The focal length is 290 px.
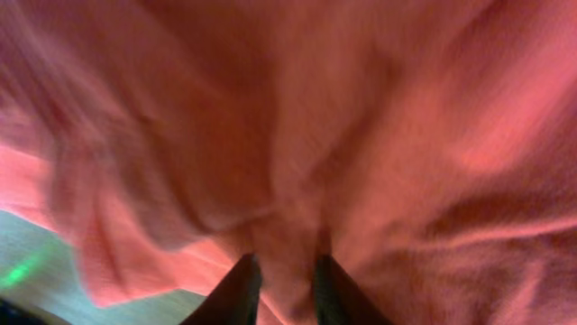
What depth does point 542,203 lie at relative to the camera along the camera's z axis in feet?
0.300

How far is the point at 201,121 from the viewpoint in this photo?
113mm

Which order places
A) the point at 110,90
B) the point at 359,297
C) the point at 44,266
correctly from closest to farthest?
1. the point at 359,297
2. the point at 110,90
3. the point at 44,266

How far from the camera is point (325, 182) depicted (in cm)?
10.7

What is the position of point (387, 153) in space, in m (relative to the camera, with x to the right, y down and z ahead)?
(0.034, -0.003, 0.097)

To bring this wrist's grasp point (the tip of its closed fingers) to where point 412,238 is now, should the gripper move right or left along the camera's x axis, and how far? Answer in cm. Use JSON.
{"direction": "right", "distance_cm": 4.7}

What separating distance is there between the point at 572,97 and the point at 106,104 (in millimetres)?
156

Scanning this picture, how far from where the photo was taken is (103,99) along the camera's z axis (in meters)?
0.118

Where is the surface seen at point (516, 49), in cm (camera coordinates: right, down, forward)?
(6.1, -3.0, 7.7)

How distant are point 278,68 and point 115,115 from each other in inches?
2.86

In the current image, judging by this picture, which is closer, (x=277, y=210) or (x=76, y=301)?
(x=277, y=210)

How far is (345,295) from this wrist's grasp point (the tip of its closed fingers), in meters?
0.033

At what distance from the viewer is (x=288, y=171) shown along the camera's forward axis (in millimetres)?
109

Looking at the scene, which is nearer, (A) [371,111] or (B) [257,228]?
(A) [371,111]

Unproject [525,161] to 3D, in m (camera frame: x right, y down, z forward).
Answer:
(0.073, 0.000, 0.088)

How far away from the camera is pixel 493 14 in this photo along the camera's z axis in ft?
0.248

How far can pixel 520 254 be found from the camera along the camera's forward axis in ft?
0.334

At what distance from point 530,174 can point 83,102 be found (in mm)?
166

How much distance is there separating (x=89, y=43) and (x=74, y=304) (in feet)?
0.799

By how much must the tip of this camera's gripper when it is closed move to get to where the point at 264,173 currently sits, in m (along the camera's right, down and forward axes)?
(-0.008, -0.030, 0.017)

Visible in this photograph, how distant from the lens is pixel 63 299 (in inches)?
9.84

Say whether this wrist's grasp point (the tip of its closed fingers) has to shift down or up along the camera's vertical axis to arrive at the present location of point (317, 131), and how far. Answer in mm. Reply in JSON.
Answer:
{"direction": "up", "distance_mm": 45}

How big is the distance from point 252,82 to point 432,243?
87 millimetres

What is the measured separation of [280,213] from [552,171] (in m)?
0.090

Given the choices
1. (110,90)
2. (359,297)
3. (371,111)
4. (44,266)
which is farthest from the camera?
(44,266)

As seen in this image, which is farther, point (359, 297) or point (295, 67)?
point (295, 67)

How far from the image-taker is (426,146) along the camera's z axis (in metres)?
0.094
